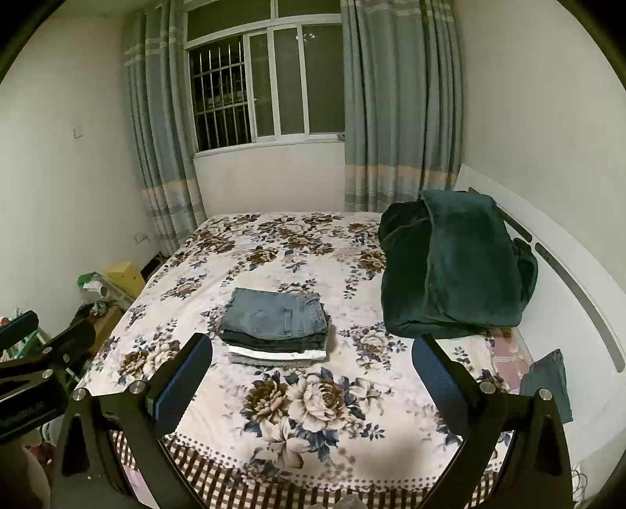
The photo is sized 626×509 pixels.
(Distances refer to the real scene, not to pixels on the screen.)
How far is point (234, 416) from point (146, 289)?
3.067 feet

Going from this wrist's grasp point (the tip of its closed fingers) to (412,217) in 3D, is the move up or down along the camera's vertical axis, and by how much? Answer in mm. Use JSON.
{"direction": "up", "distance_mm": 259}

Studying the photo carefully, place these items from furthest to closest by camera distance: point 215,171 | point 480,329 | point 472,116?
point 215,171
point 472,116
point 480,329

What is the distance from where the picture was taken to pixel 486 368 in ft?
2.12

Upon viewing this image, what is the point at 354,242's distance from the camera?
1.34 meters

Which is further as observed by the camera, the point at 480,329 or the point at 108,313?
the point at 108,313

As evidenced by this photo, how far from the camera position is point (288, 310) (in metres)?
0.76

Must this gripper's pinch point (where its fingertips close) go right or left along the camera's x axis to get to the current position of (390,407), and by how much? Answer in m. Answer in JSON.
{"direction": "right", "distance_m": 0.236}

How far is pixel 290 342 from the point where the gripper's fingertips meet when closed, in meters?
0.60

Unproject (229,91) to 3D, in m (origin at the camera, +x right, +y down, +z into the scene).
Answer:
(-0.716, -1.543, 1.621)

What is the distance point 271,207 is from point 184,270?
94.9cm

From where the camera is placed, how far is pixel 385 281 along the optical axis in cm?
94.1

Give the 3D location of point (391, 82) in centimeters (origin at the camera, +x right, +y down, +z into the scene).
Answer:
(54.7, -126.3, 122.3)

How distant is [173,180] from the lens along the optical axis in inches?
69.77

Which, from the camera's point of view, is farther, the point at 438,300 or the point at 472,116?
the point at 472,116

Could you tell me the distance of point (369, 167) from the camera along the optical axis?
5.279 ft

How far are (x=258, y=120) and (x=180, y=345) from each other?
176.8 cm

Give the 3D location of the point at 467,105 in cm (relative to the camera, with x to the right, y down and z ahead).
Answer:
(113.8, -117.4, 117.3)

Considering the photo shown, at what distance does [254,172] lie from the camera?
1.78 m

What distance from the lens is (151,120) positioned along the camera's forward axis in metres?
1.44

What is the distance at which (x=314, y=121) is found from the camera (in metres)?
1.63

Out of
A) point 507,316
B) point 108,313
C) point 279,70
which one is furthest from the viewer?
point 279,70

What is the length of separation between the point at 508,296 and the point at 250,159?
1.88m

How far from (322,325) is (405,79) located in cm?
168.0

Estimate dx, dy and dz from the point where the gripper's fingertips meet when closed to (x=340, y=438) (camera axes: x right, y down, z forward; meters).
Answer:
(0.079, 0.436, 0.410)

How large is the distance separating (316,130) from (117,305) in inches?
81.00

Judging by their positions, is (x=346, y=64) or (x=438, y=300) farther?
(x=346, y=64)
